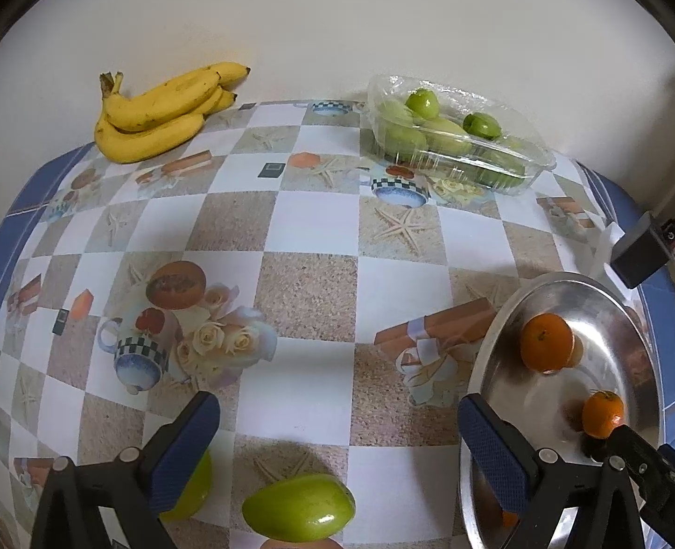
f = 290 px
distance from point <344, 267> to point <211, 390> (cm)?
11.7 cm.

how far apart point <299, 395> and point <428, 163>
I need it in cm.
22.7 cm.

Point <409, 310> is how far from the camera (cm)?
18.0 cm.

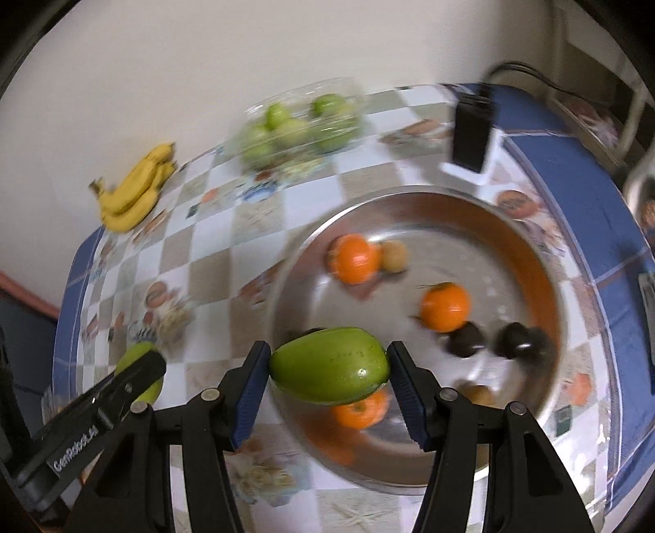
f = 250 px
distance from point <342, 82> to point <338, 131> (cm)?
12.0 cm.

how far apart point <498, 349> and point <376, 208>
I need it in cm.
15.4 cm.

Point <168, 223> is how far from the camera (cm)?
32.8 cm.

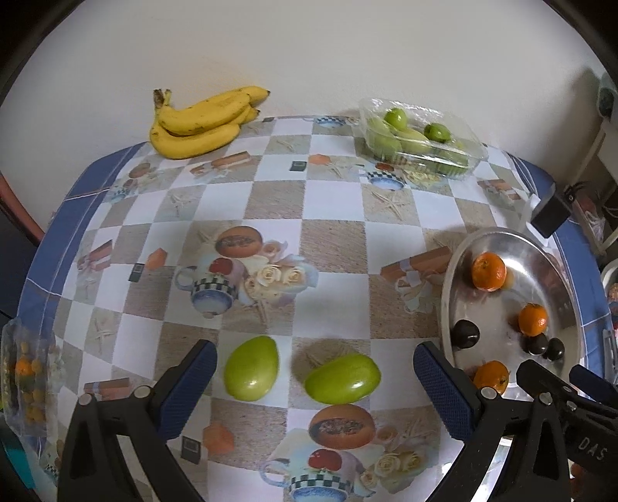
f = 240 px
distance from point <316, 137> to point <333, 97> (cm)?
10.2 cm.

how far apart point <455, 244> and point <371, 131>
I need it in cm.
17.8 cm.

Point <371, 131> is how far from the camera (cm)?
26.5 cm.

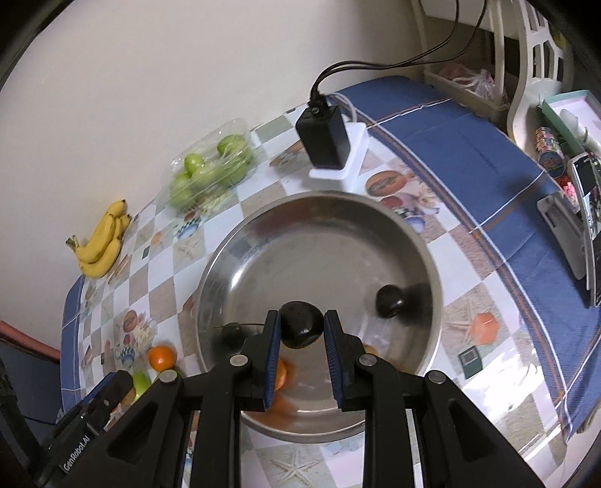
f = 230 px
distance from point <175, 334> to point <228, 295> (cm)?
10.2 cm.

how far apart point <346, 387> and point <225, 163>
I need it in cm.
31.1 cm.

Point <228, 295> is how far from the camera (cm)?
24.6 cm.

